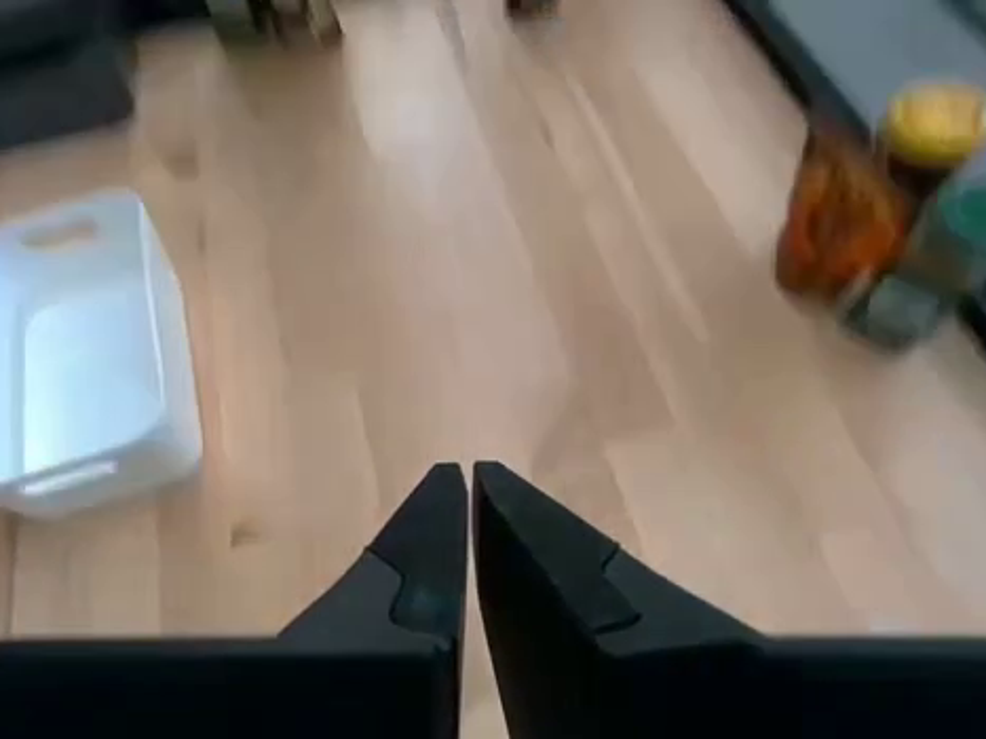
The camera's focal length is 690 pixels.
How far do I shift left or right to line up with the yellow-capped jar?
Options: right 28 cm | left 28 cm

right 28 cm

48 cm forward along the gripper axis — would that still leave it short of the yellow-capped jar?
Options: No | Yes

No

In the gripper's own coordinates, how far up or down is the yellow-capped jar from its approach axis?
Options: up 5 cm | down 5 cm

up 5 cm

